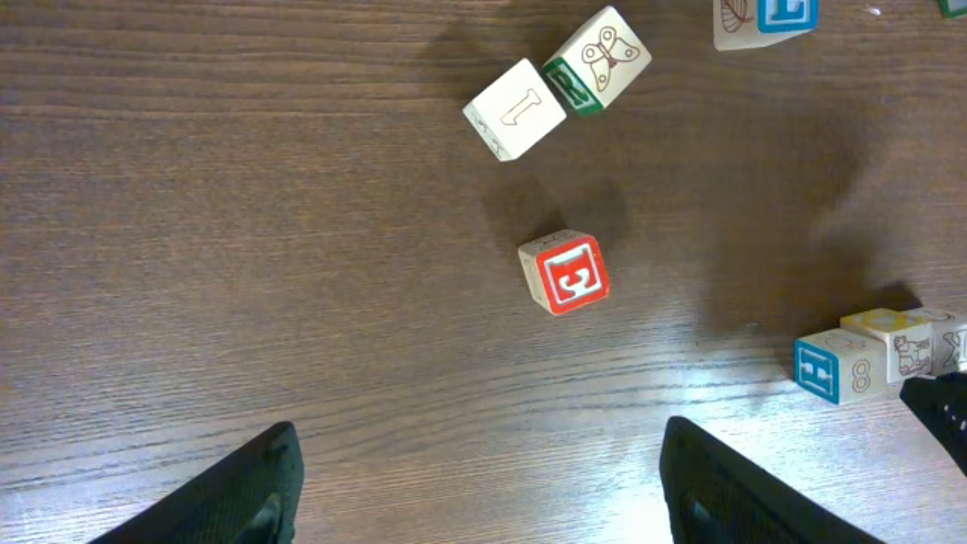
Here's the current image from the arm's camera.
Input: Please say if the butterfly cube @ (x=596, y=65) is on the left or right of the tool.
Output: right
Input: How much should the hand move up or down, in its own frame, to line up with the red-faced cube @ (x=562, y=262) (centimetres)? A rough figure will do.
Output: down 2
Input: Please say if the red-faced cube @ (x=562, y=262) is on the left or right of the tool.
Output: right
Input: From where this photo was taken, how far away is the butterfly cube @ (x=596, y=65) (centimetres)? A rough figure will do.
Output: 21
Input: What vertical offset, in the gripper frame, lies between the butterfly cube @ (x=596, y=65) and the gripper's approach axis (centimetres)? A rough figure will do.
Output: up 6
